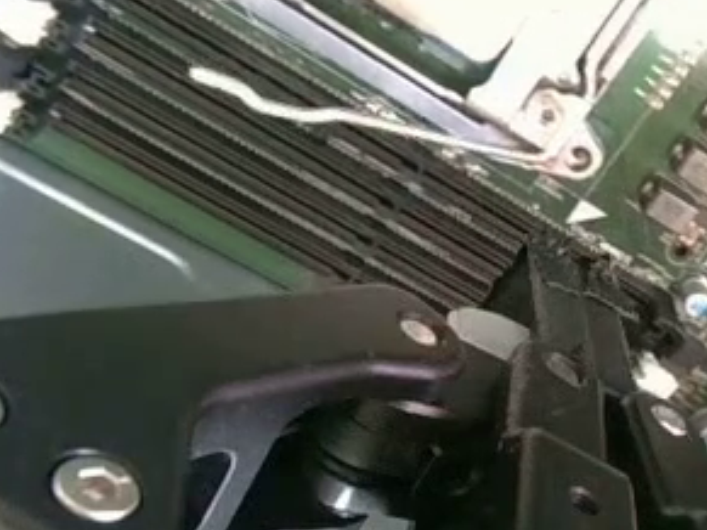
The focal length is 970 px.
Operator: Estimate how far from the lens the spot at (577, 6) is.
Robot: About 7.2 in.
Operator: The spot at (222, 470) closer than the spot at (567, 193)? Answer yes or no.
Robot: Yes.
Operator: Roughly how far is the spot at (577, 6) from the spot at (637, 402) in the actual scene?
Robot: About 3.6 in.
